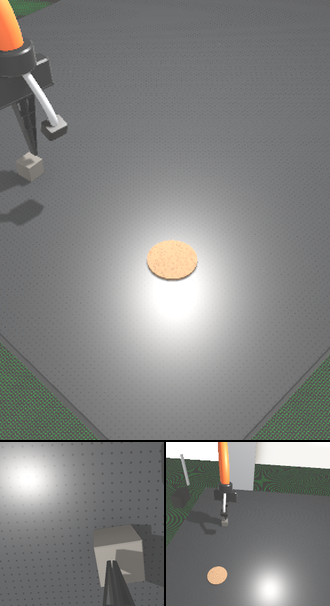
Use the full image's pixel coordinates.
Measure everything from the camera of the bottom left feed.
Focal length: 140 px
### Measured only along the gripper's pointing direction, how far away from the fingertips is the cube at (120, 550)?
0.015 metres

